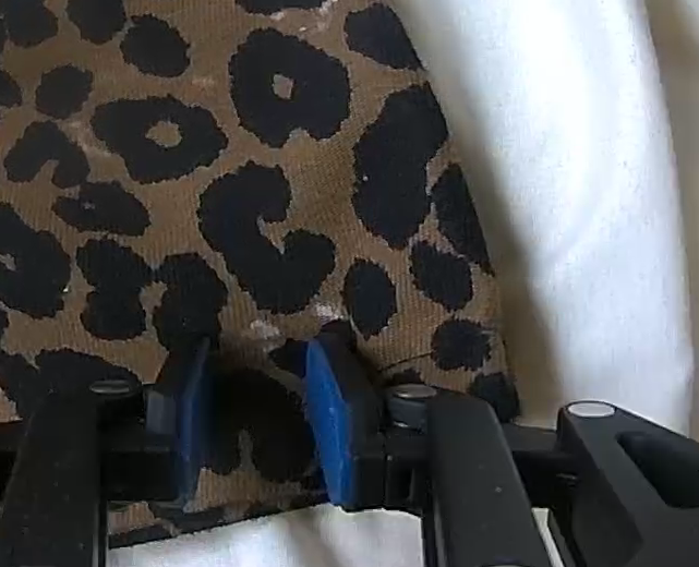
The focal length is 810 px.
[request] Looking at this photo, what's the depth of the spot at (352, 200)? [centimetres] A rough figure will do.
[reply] 15 centimetres
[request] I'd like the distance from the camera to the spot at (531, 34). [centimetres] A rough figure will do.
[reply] 15 centimetres
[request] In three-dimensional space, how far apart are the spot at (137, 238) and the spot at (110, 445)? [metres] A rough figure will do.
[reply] 0.07 metres
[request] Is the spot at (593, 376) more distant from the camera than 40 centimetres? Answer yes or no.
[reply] No
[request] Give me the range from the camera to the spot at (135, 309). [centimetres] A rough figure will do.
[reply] 15 centimetres
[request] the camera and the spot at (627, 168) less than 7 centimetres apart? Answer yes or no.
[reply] No
